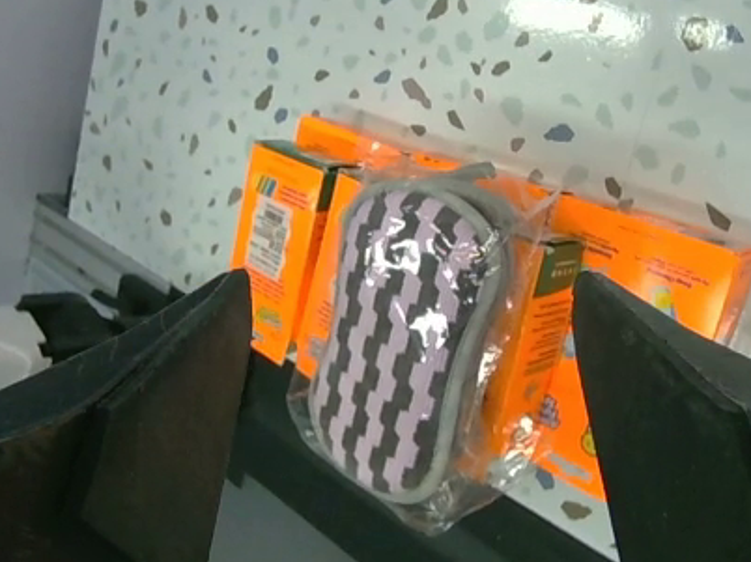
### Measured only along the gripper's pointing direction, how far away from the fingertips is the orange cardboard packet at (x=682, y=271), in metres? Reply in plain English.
The remaining forward travel before the fingers are even with the orange cardboard packet at (x=682, y=271) is 0.124 metres.

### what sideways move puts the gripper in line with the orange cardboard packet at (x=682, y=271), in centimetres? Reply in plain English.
The TCP must translate sideways to align with the orange cardboard packet at (x=682, y=271), by 13.4 centimetres to the right.

